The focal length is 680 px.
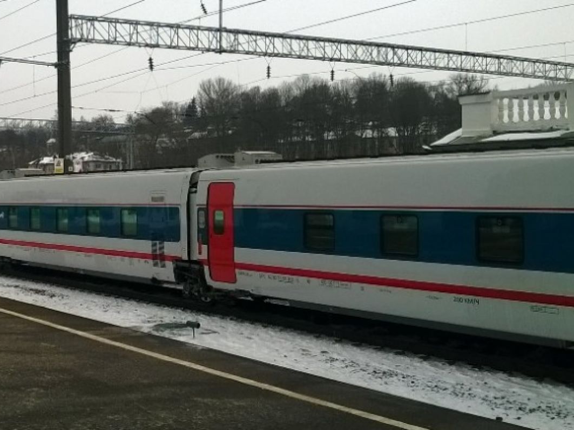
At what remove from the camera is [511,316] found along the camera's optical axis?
8.45 m

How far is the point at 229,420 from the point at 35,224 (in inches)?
563

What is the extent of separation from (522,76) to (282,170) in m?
22.6

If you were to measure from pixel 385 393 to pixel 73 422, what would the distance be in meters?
3.31

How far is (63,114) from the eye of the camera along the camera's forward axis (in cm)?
2280

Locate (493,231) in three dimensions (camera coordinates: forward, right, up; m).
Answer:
(8.71, 2.67, -0.22)

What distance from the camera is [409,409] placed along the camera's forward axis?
694 centimetres

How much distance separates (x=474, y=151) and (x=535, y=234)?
1807 mm

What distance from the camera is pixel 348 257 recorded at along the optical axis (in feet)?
34.5

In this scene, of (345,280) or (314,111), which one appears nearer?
(345,280)

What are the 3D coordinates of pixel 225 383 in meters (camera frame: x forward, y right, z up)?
(7.88, -0.72, -1.97)

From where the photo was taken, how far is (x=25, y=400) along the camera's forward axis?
285 inches

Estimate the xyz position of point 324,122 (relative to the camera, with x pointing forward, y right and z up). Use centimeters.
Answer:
(3532, 195, 485)

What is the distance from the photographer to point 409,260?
9635mm

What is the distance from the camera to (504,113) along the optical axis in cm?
1770

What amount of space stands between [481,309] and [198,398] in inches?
151

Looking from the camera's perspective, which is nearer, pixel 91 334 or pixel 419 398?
pixel 419 398

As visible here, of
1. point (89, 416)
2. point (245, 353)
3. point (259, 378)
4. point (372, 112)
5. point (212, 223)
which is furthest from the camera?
point (372, 112)

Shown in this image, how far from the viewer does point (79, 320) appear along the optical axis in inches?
475

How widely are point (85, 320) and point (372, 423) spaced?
7.15 meters

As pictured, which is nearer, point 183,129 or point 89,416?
point 89,416

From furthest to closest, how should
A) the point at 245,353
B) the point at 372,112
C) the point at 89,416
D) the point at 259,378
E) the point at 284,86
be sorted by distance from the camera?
the point at 284,86, the point at 372,112, the point at 245,353, the point at 259,378, the point at 89,416

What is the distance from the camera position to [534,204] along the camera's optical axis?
8215 millimetres
